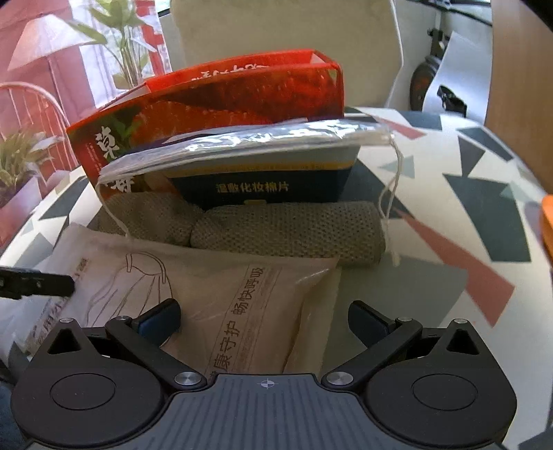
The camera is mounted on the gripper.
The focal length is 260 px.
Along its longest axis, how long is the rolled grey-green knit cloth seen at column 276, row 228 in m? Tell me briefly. About 0.149 m.
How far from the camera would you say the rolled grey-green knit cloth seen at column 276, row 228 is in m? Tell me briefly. That's 0.190 m.
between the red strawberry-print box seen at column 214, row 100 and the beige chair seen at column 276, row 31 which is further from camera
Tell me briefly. The beige chair, it's more distant.
